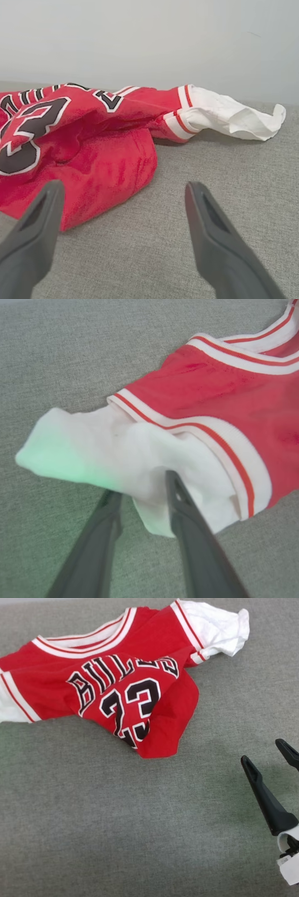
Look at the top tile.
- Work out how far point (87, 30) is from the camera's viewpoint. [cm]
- 57.3 cm.
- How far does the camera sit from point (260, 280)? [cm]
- 7.2 cm.
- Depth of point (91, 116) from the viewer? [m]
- 0.250 m.
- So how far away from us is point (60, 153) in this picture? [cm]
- 24.9 cm.
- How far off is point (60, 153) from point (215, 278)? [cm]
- 19.1 cm.
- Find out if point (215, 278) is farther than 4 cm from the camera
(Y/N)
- Y.
